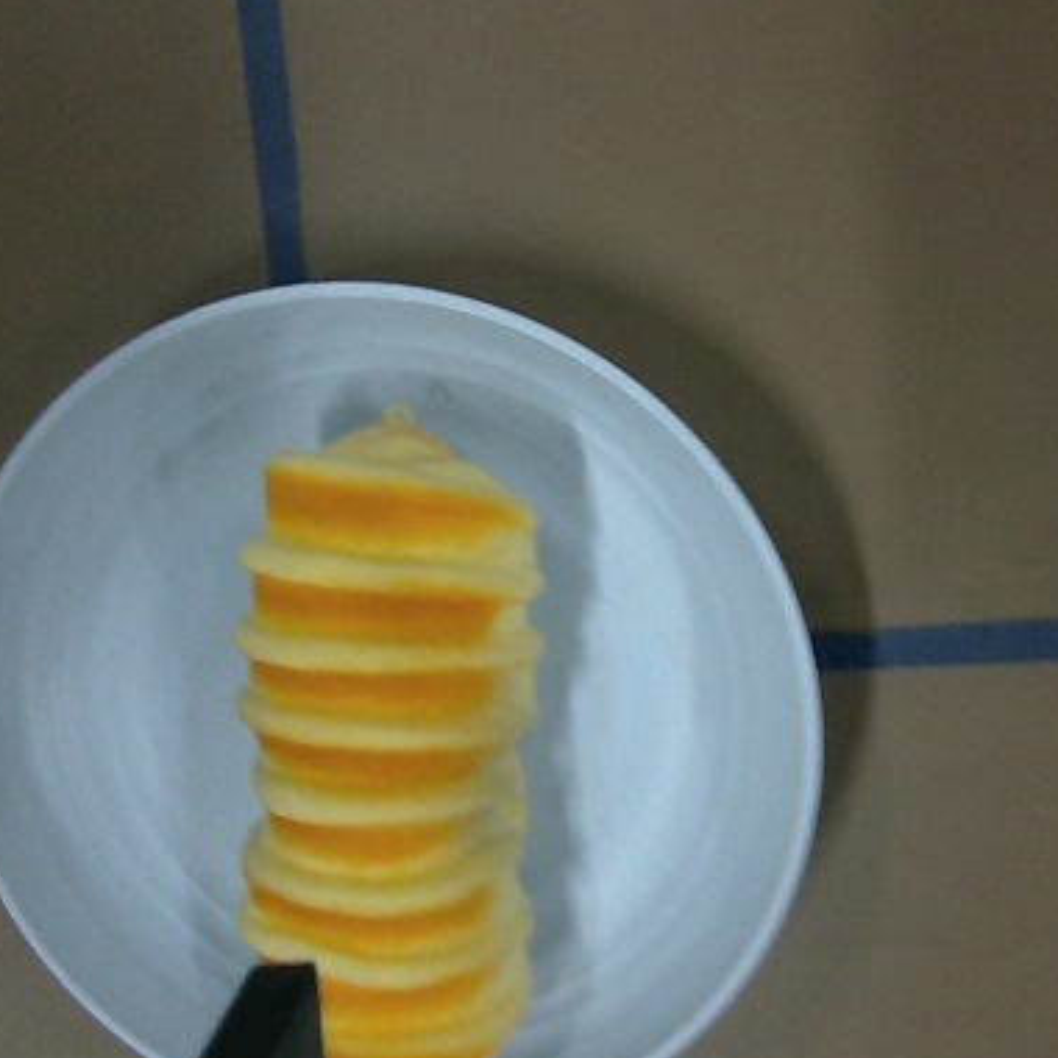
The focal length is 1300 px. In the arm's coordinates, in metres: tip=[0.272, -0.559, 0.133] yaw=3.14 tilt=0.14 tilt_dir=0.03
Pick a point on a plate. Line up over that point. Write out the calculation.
Plate: pixel (93, 672)
Going straight down, the gripper lands at: (747, 714)
Error right in the image ≈ -0.159 m
Error up in the image ≈ 0.007 m
Image right, in the arm's axes = (cos(yaw), sin(yaw)) = (cos(3.14), sin(3.14)) = (-1.000, 0.002)
Image up, in the arm's axes = (-sin(yaw), cos(yaw)) = (-0.002, -1.000)
Move = error right × image right + error up × image up = -0.159 × (-1.000, 0.002) + 0.007 × (-0.002, -1.000) = (0.159, -0.007) m
Target = tip + move = (0.272, -0.559) + (0.159, -0.007) = (0.431, -0.566) m
Length of the move = √(0.159² + (-0.007)²) = 0.159 m
Already lined up (within 0.02 m)? 0.159 ≥ 0.02, so no
